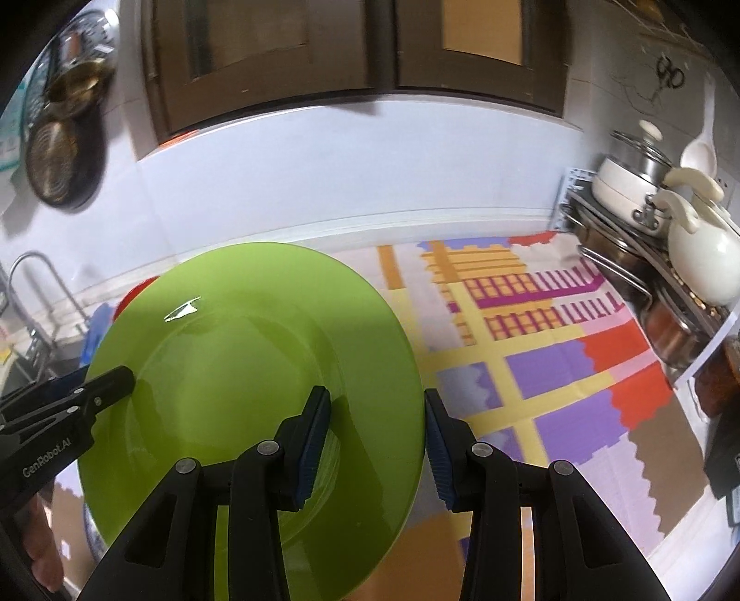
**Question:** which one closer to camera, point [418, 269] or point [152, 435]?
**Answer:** point [152, 435]

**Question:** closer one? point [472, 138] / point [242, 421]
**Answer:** point [242, 421]

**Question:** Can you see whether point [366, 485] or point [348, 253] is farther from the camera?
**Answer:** point [348, 253]

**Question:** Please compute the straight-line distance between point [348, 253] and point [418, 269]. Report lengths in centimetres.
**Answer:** 10.9 cm

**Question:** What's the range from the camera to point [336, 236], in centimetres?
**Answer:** 41.8 cm

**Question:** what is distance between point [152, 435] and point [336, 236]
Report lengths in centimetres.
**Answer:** 36.5 cm

